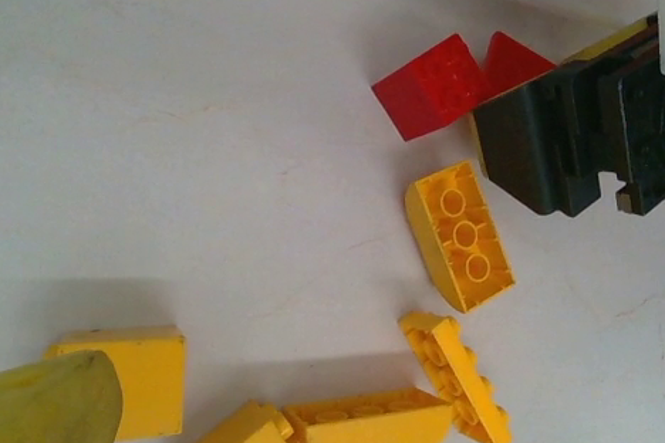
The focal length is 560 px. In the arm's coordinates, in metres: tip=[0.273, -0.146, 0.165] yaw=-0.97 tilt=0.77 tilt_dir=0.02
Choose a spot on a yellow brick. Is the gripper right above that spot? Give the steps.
Yellow brick: at (148, 355)
Spot straight below the gripper: (222, 317)
Gap right in the image ≈ -0.029 m
Gap up in the image ≈ -0.009 m
Image right, in the arm's axes = (cos(yaw), sin(yaw)) = (cos(-0.97), sin(-0.97)) = (0.565, -0.825)
Image up, in the arm's axes = (-sin(yaw), cos(yaw)) = (0.825, 0.565)
Move = gap right × image right + gap up × image up = -0.029 × (0.565, -0.825) + (-0.009) × (0.825, 0.565) = (-0.024, 0.019) m
Target = tip + move = (0.273, -0.146) + (-0.024, 0.019) = (0.249, -0.127) m
Length of the move = √((-0.024)² + 0.019²) = 0.031 m
Lined up (within 0.02 m)? 0.031 ≥ 0.02, so no
